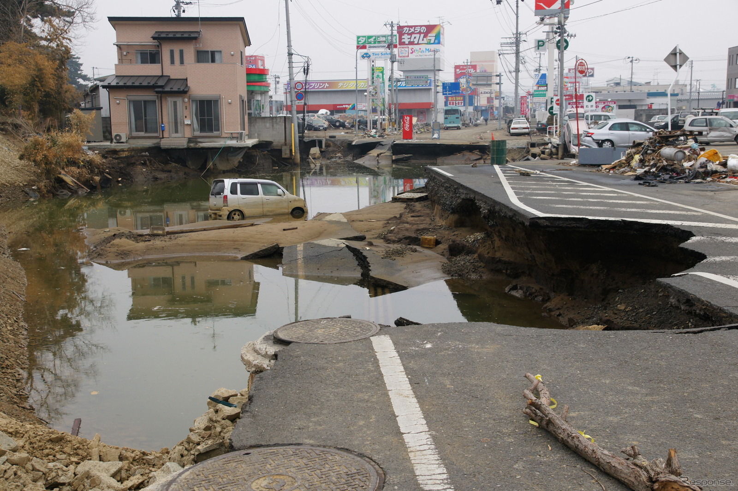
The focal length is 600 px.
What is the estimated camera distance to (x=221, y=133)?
40.5 metres

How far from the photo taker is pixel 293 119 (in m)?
44.0

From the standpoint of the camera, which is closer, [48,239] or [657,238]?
[657,238]

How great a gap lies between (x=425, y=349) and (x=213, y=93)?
38.4 metres

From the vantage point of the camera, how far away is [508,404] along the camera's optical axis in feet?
13.0

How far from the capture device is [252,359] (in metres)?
5.22

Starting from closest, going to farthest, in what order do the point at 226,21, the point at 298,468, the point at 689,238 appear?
the point at 298,468 < the point at 689,238 < the point at 226,21

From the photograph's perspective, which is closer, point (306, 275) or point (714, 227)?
point (714, 227)

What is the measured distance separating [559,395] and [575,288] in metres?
6.10

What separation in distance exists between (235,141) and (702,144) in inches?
1081

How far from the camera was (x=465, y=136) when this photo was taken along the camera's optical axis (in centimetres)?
5512

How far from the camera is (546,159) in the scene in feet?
98.5

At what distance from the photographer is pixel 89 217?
71.1 ft

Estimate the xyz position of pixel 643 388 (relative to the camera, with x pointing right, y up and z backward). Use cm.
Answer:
(188, -98, -412)

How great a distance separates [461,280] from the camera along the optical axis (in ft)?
40.2

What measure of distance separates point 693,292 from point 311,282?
7.93 meters

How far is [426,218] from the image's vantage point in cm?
1845

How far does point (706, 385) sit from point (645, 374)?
0.40 meters

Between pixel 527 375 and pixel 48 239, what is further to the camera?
pixel 48 239

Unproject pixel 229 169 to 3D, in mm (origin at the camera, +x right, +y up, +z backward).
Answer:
(-9299, 5072, -39969)

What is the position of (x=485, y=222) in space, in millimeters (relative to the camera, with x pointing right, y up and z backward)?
(2525, 500, -13000)

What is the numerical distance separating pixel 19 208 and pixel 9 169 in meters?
5.56

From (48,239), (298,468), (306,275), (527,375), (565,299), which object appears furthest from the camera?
(48,239)
